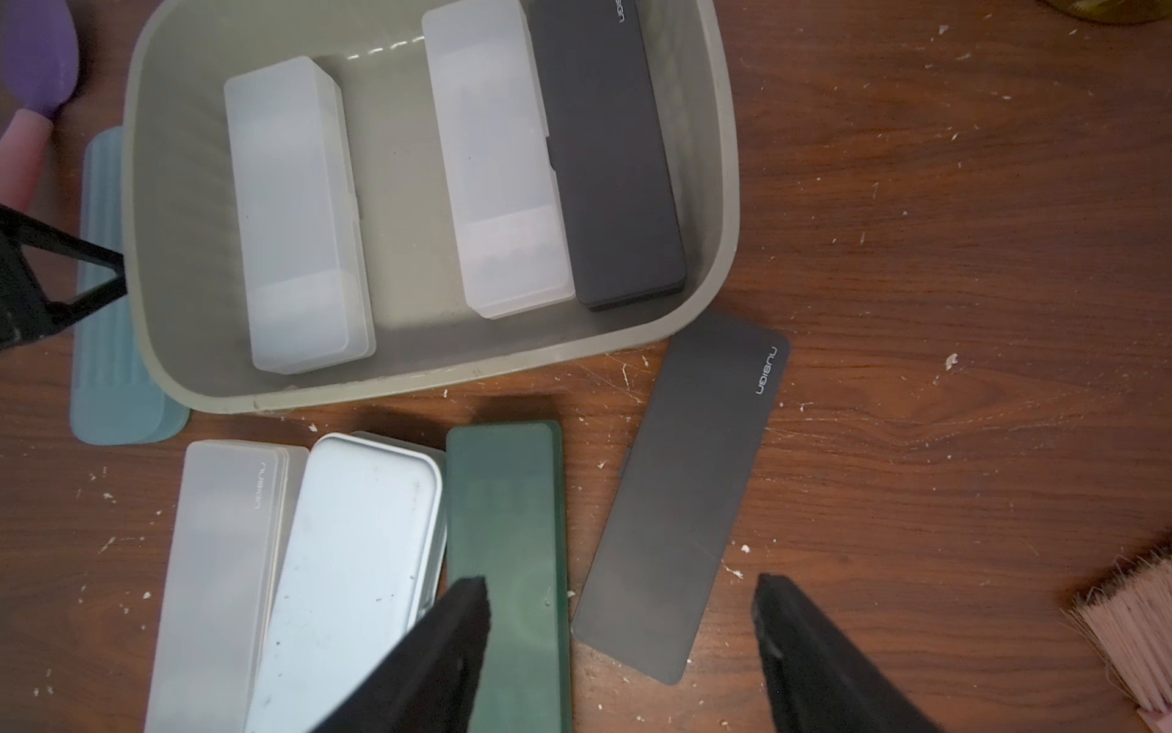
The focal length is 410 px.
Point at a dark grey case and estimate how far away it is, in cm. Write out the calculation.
Position in the image: (714, 395)
Edges: (621, 473), (736, 513)
Apparent size = √((736 - 621)² + (513 - 473)²) = 122 px
Physical size ≈ 6.8 cm
Distance from the camera = focal length · physical size / apparent size = 410 · 6.8 / 122 = 22.9 cm
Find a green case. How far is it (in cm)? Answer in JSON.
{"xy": [506, 502], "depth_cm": 24.8}
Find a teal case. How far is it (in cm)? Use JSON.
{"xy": [119, 408], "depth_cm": 29.6}
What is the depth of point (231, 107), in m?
0.295
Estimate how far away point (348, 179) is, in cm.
30.0
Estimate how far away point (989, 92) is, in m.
0.269
